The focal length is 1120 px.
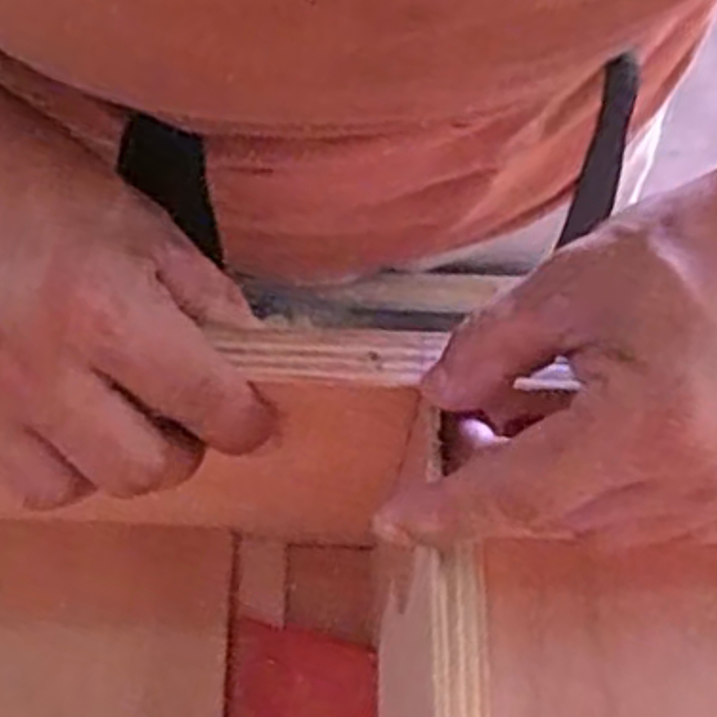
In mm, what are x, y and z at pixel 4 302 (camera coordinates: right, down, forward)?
(-94, -15, 292)

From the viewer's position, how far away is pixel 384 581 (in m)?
0.460

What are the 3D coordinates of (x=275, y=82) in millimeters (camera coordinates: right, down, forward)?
(-20, -65, 272)

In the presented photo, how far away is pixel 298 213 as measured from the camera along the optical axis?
0.431 meters

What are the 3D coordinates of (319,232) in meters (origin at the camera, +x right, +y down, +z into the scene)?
(-0.016, -0.050, 0.457)

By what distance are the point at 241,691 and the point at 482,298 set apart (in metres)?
0.246

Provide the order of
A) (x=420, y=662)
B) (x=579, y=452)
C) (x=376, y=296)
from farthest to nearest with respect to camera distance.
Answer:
(x=376, y=296) > (x=420, y=662) > (x=579, y=452)

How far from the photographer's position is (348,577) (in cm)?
46.4

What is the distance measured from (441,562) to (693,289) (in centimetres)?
9.7

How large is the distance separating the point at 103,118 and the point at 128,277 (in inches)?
2.58

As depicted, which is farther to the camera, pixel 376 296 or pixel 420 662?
pixel 376 296

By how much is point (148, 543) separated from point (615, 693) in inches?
7.64

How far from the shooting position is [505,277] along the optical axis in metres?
0.579

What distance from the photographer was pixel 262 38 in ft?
0.841

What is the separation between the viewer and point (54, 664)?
1.387ft

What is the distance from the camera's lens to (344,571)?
465 mm

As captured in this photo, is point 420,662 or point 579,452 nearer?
point 579,452

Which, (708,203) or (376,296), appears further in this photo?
(376,296)

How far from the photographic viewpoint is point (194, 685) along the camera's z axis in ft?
1.390

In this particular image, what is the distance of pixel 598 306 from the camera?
0.301 m

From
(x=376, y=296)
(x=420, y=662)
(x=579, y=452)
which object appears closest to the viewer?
(x=579, y=452)

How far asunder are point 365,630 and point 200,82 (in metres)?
0.257

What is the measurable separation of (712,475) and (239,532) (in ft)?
0.730
